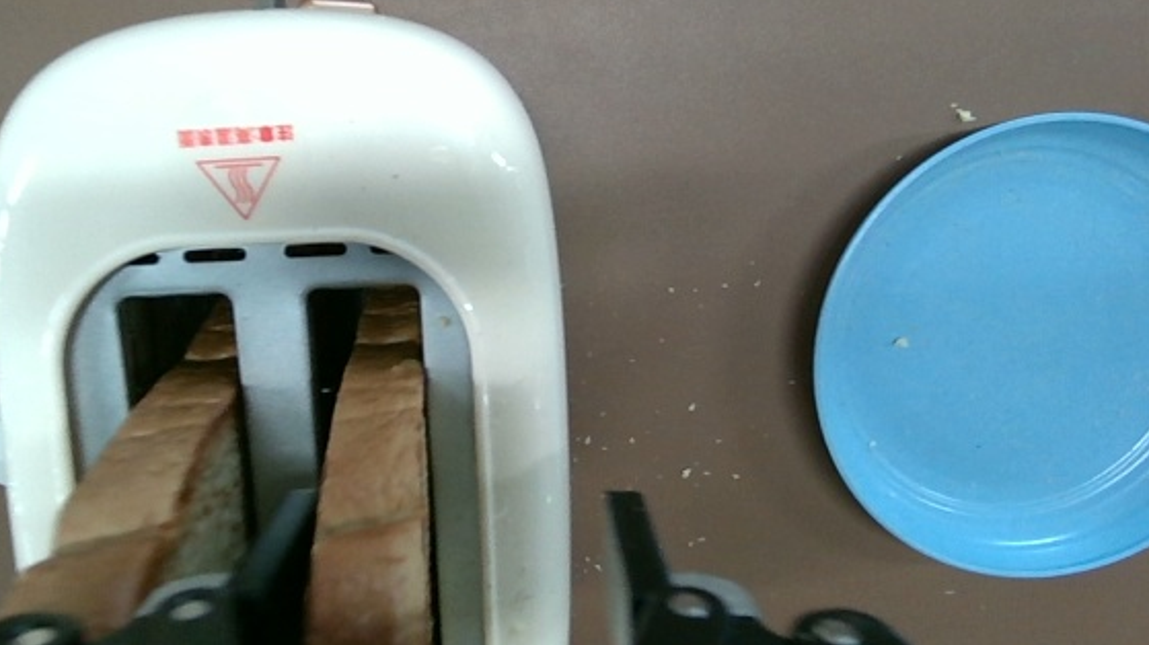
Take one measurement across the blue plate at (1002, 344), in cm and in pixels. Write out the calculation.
Physical span ≈ 19.1 cm
Edge pixels: (989, 128), (989, 574)
Span in the image = 574 − 128 = 446 px
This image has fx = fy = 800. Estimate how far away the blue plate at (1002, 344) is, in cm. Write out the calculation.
Distance from the camera = focal length × physical span ÷ span in the image = 800 × 19.1 ÷ 446 = 34.3 cm
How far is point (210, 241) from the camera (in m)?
0.168
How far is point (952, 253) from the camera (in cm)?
33.6
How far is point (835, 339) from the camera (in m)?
0.333
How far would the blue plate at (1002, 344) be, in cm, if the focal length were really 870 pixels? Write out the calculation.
Distance from the camera = focal length × physical span ÷ span in the image = 870 × 19.1 ÷ 446 = 37.3 cm
